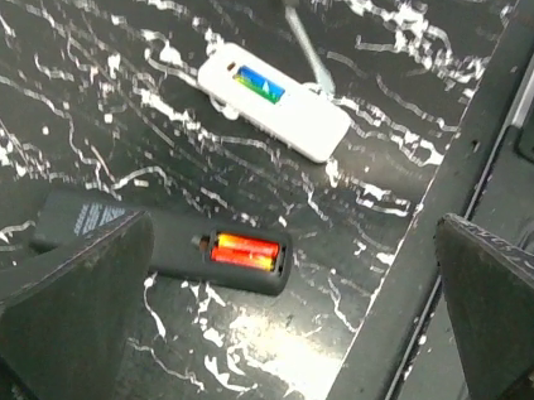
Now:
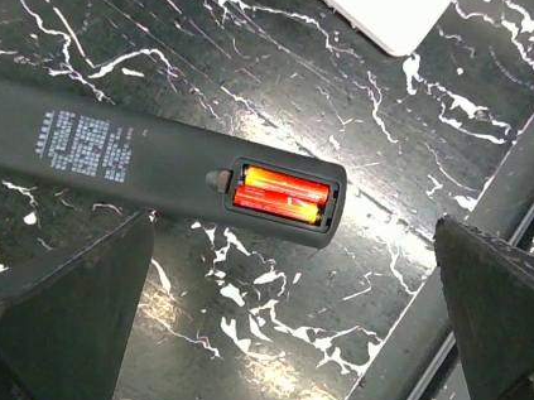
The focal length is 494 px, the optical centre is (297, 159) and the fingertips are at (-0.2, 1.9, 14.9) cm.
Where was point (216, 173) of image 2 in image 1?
[198, 237]
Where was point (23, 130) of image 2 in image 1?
[66, 218]
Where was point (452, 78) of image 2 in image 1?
[362, 175]
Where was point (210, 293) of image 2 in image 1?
[196, 336]
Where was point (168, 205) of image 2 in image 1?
[164, 264]
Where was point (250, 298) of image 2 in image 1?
[227, 339]
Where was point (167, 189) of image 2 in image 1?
[164, 253]
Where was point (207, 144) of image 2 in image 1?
[192, 220]
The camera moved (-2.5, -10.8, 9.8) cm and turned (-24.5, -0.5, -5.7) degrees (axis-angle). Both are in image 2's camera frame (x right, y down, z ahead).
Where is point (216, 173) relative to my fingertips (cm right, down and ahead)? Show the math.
In image 1: (198, 237)
Lens distortion: small
Without the rotation = (198, 237) rotated by (24.5, 0.5, 5.7) degrees = (203, 12)
Disparity in y = 12 - 173 = -161 px
Pixels from centre = 12 - 159 = -147 px
Depth = (focal length × move down - pixels from centre × move ahead) / disparity = (494 × (-10.8) - (-147) × 9.8) / (-161) = (-5335.2 - (-1440.6)) / (-161) = -3894.6 / (-161) = 24.2 cm
Right of the camera = (x - centre x) × depth / focal length = (216 - 297) × 24.2 / 494 = -4.0 cm
Down from the camera = (y - centre y) × depth / focal length = (173 - 159) × 24.2 / 494 = 0.7 cm
From the fingertips = (right, down, depth) - fingertips = (-4.0, 0.7, 24.2) - (-0.2, 1.9, 14.9) = (-3.8, -1.2, 9.3) cm
Between the fingers? no
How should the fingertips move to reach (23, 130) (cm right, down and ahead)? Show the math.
In image 1: (66, 218)
Lens distortion: small
Without the rotation = (66, 218) rotated by (24.5, 0.5, 5.7) degrees = (65, -23)
Disparity in y = -23 - 130 = -153 px
Pixels from centre = -23 - 159 = -182 px
Depth = (focal length × move down - pixels from centre × move ahead) / disparity = (494 × (-10.8) - (-182) × 9.8) / (-153) = (-5335.2 - (-1783.6)) / (-153) = -3551.6 / (-153) = 23.2 cm
Right of the camera ≈ -13.0 cm
Down from the camera ≈ -1.4 cm
From the fingertips = (right, down, depth) - fingertips = (-13.0, -1.4, 23.2) - (-0.2, 1.9, 14.9) = (-12.8, -3.3, 8.3) cm
Between the fingers? no
